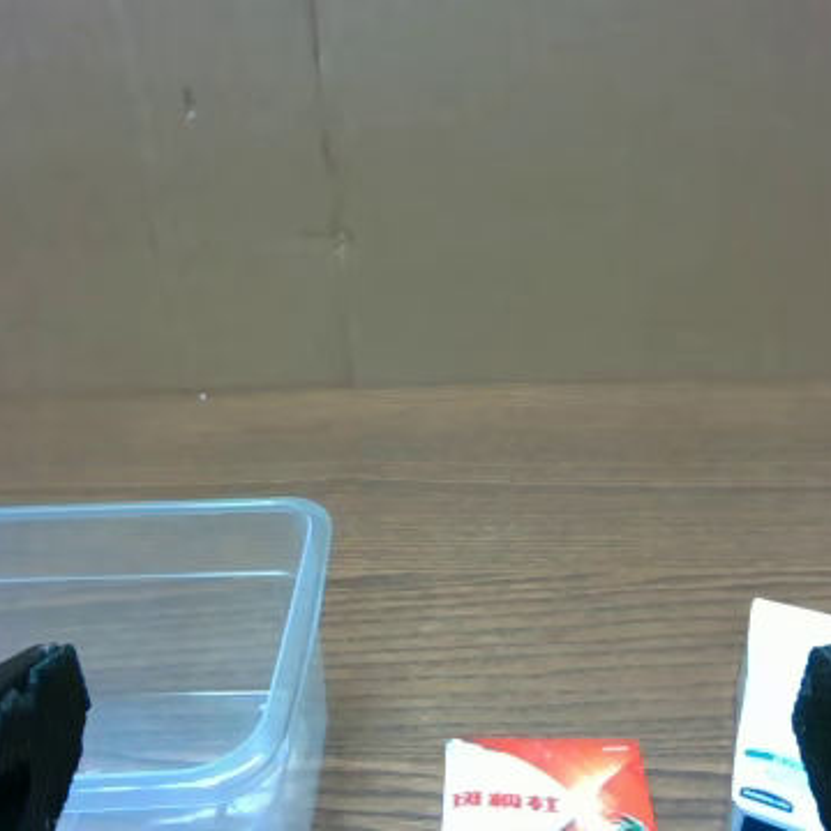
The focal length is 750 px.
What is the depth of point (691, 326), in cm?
59.5
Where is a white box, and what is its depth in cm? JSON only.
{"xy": [792, 631], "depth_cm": 30.2}
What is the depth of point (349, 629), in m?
0.374
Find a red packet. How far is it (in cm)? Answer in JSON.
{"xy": [525, 783], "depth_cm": 25.4}
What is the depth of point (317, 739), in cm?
29.7
